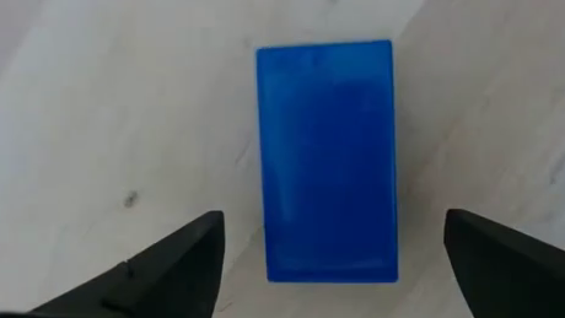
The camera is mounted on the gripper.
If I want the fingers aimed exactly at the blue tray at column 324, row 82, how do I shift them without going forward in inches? left 0.1 and up 1.5
